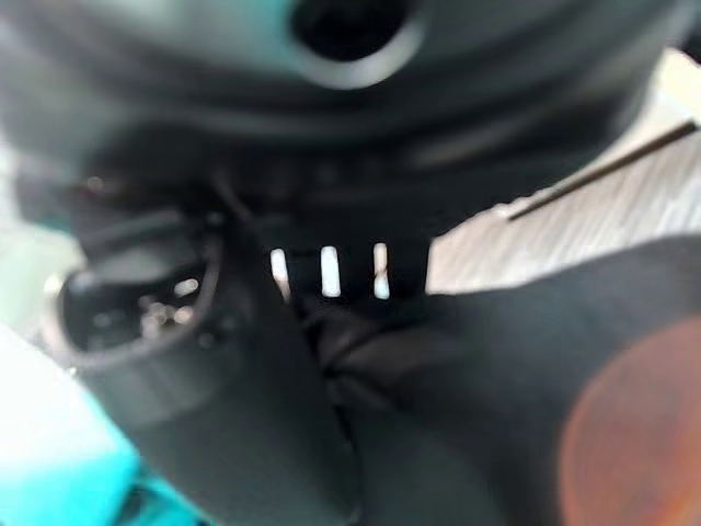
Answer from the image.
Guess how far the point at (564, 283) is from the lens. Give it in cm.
Approximately 9.9 centimeters.
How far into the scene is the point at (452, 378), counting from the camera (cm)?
Estimated at 8.7 centimeters.
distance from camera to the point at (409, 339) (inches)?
3.8 inches, roughly.
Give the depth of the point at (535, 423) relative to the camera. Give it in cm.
Looks like 7.9 centimeters.
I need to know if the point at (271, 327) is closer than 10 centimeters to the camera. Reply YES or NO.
YES
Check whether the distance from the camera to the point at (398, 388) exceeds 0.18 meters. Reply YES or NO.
NO
